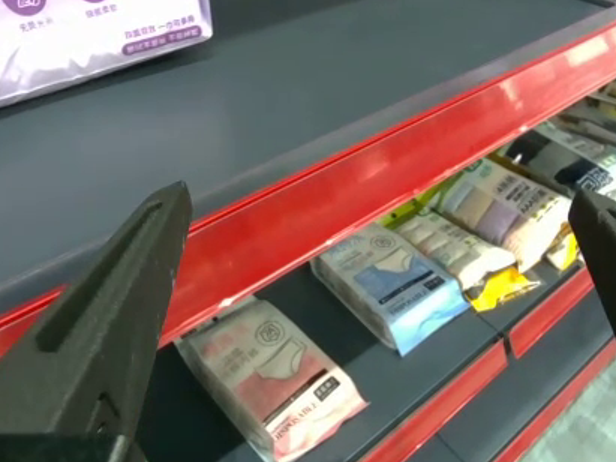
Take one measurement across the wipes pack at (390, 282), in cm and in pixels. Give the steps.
Real span: about 12.4 cm
Endpoints: (358, 315), (419, 254)
Span in pixels = sqrt((419 - 358)^2 + (315 - 254)^2) = 86 px
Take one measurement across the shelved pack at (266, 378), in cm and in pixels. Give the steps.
Real span: about 12.8 cm
Endpoints: (224, 412), (312, 342)
Span in pixels = sqrt((312 - 224)^2 + (412 - 342)^2) = 112 px
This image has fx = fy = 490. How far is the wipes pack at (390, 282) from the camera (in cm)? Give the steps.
Depth = focal length * real span / span in pixels = 490 * 12.4 / 86 = 70.7 cm
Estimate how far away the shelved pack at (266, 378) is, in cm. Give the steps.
Depth = focal length * real span / span in pixels = 490 * 12.8 / 112 = 56.0 cm
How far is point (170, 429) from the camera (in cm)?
57.0
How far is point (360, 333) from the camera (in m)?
0.65
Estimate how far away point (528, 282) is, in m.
0.71
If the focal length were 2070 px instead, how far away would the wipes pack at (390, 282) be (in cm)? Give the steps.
Depth = focal length * real span / span in pixels = 2070 * 12.4 / 86 = 298.5 cm
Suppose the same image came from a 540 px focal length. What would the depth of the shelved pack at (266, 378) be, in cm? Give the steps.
Depth = focal length * real span / span in pixels = 540 * 12.8 / 112 = 61.7 cm
